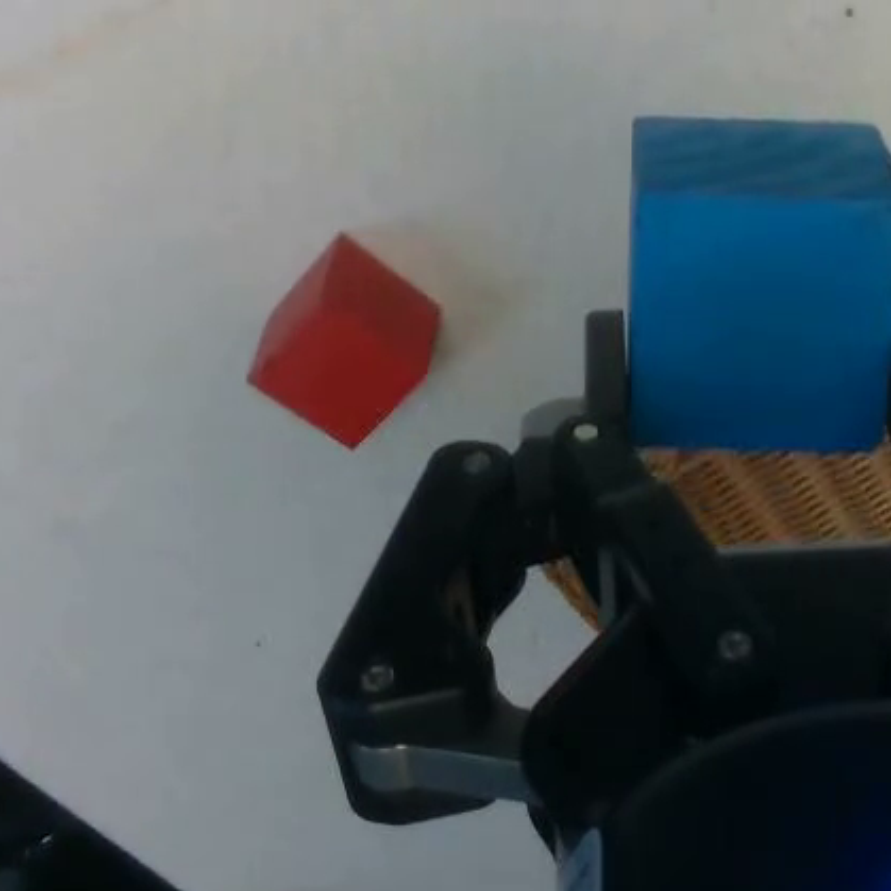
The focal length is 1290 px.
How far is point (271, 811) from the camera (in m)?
0.738
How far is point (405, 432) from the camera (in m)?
0.557
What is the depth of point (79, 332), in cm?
52.5
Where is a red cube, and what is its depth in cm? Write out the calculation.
Position in the image: (345, 349)
Endpoints: (295, 414), (399, 276)
Size in the image = √((399 − 295)² + (414 − 276)²) = 173 px
True size ≈ 6.6 cm
Depth = focal length × true size ÷ size in the image = 1290 × 6.6 ÷ 173 = 49.2 cm
